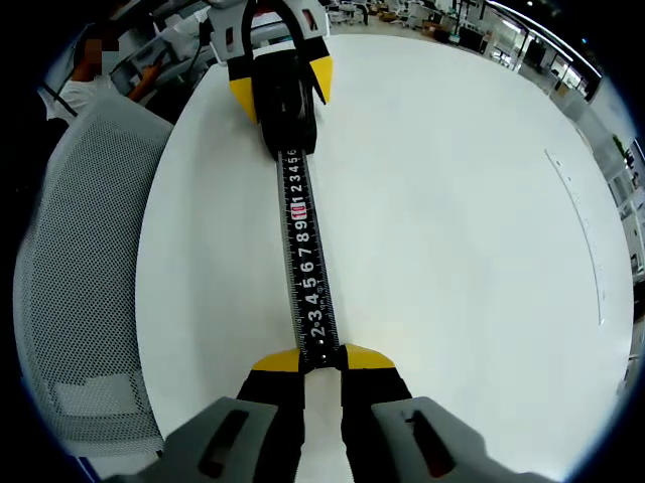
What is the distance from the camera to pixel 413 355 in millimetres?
120

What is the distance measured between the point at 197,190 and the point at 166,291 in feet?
0.324

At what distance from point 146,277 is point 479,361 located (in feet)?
0.965

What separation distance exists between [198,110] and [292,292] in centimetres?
31.4

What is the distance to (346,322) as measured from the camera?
13.1 centimetres

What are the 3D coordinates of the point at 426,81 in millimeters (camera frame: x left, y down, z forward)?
(-154, -255, 221)

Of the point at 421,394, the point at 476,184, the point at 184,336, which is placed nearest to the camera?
the point at 421,394

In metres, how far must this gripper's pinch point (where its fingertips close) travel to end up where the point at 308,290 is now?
0.039

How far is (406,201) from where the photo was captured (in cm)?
15.5

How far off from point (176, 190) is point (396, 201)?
21.3cm

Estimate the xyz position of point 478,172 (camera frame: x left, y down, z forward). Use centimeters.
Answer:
(-15.1, -7.5, 16.2)

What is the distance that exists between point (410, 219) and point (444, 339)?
0.091m

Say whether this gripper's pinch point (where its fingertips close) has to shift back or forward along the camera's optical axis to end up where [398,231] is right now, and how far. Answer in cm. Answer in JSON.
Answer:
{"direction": "forward", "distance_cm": 2.2}

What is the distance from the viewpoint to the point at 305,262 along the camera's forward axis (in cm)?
13.4

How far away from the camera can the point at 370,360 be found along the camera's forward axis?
0.084m

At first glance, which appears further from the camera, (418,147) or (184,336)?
(418,147)

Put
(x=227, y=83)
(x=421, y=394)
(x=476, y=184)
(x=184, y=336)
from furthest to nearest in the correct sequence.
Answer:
(x=227, y=83) > (x=476, y=184) > (x=184, y=336) > (x=421, y=394)

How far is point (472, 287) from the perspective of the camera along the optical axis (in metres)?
0.130

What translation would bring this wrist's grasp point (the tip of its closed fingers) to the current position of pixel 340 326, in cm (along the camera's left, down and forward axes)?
(-0.5, -1.2, 0.5)

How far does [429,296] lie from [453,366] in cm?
5.7

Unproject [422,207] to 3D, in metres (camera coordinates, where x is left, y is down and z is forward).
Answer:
(-0.076, -0.032, 0.153)

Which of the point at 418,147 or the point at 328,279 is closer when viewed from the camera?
the point at 328,279

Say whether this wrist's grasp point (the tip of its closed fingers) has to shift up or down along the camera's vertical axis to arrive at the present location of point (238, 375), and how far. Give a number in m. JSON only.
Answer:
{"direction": "down", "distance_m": 0.028}

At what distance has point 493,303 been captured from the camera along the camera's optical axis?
12.4 centimetres

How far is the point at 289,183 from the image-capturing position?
0.153 meters

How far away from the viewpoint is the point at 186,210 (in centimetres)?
16.8

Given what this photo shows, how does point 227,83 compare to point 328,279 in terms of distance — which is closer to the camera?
point 328,279
